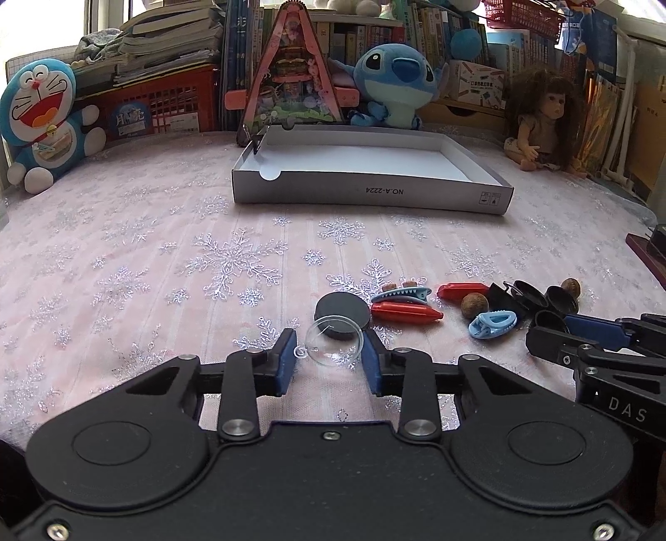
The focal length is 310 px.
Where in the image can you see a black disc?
(342, 313)

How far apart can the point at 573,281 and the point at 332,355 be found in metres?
0.213

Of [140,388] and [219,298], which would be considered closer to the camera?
[140,388]

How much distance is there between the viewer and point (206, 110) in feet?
1.633

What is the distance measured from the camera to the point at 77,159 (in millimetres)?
415

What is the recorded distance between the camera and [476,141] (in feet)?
1.831

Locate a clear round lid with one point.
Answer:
[334,346]

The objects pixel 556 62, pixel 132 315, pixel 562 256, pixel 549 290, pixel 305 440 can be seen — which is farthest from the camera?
pixel 556 62

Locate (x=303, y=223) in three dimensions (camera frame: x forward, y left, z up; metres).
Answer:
(0.272, 0.025, 0.034)

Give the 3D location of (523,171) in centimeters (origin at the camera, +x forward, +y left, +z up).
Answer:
(47.2, -34.9, 16.6)

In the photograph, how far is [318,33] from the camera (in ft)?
1.589

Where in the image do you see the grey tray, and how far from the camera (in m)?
(371, 194), 0.294 m

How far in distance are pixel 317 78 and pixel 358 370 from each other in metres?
0.453

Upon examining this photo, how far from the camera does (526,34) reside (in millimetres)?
466

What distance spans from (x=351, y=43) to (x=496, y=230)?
48.4 centimetres

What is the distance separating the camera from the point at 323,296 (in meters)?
0.193

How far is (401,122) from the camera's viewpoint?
47.4 cm

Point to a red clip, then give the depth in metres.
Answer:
(406, 312), 0.182 metres

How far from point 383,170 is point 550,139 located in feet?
1.409

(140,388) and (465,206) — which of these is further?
(465,206)

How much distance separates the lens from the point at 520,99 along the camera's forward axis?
476mm
